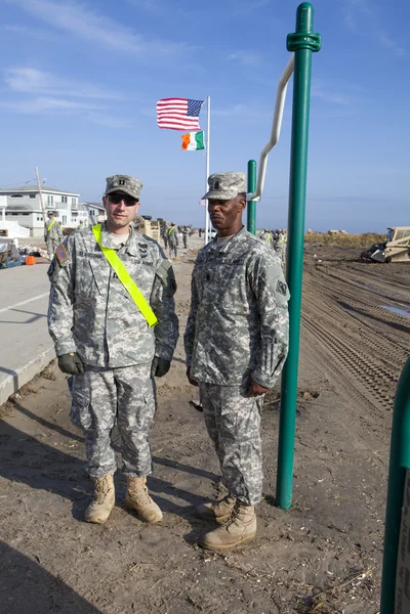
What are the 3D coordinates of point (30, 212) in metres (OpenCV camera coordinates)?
(-25.17, -13.65, 79.19)

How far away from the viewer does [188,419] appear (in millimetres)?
5332

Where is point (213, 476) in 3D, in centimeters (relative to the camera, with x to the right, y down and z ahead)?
(6, 123, 398)

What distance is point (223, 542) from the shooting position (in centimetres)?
299

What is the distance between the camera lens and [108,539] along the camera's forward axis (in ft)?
10.2

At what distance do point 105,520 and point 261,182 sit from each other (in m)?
2.50

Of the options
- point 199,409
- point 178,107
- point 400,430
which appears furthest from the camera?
point 178,107

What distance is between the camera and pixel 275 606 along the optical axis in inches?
101

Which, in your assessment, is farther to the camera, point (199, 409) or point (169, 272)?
point (199, 409)

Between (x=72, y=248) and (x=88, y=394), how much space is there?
0.89 m

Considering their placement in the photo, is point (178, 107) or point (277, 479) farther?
point (178, 107)

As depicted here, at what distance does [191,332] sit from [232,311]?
0.44 meters

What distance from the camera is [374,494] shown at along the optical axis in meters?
3.66

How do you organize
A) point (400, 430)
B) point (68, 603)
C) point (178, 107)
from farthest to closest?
point (178, 107)
point (68, 603)
point (400, 430)

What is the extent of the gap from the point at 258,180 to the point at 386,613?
10.3 feet

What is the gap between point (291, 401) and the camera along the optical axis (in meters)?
3.33

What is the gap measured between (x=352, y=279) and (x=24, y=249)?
12814mm

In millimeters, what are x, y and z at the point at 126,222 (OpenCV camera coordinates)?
(-473, -511, 3320)

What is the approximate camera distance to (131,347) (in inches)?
129

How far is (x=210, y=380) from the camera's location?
305 cm

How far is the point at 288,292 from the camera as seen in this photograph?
2973mm

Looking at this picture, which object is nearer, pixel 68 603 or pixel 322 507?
pixel 68 603

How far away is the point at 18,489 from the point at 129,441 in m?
0.95
